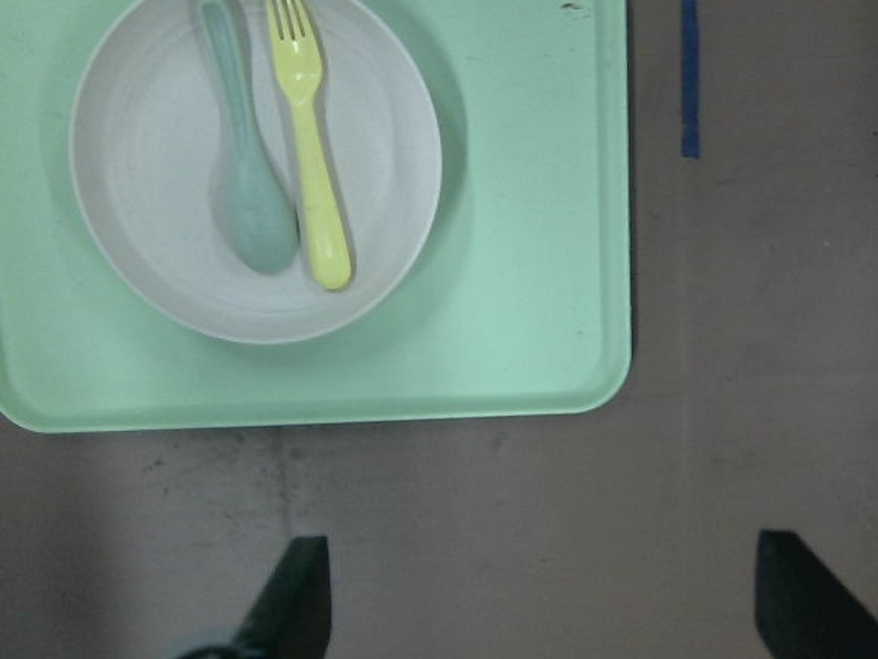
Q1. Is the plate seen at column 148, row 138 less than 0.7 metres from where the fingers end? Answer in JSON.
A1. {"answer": true}

